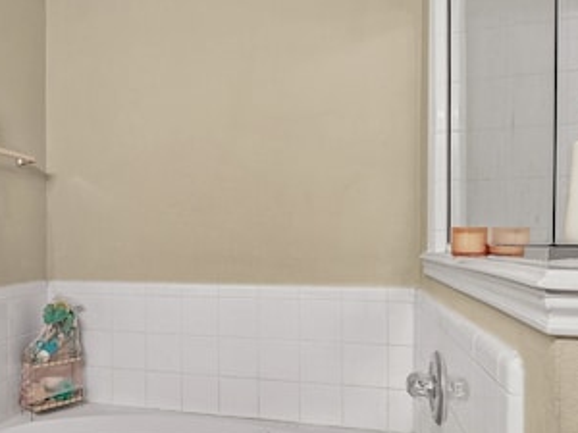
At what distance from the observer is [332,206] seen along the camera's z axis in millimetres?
1858

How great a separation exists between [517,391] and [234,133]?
1.40 meters

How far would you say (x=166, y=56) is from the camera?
1.94 m

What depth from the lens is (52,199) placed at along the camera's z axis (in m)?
1.97

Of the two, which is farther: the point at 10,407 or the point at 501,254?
the point at 10,407

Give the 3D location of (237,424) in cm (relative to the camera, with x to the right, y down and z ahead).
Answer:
(-19, 71, 174)

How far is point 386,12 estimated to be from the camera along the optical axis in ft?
6.13

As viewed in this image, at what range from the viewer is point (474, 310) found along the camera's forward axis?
1037 mm

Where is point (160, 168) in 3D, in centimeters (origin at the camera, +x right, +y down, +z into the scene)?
(-50, -18, 193)

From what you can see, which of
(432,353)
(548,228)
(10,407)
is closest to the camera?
(548,228)

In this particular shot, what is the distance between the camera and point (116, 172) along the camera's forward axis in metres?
1.95

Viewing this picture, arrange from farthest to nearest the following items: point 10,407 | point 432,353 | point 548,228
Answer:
point 10,407 → point 432,353 → point 548,228

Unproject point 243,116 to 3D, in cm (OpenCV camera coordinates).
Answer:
(-18, -36, 190)

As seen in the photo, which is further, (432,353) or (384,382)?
(384,382)

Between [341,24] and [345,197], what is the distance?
1.94 ft

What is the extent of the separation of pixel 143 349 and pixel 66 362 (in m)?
0.29

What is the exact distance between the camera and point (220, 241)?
189 centimetres

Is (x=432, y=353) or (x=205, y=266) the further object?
(x=205, y=266)

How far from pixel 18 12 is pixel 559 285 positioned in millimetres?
1966

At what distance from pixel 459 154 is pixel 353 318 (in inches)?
24.3

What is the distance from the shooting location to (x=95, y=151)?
197 centimetres

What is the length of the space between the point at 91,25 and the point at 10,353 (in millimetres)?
1293

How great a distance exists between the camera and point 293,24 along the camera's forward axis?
1.90 m
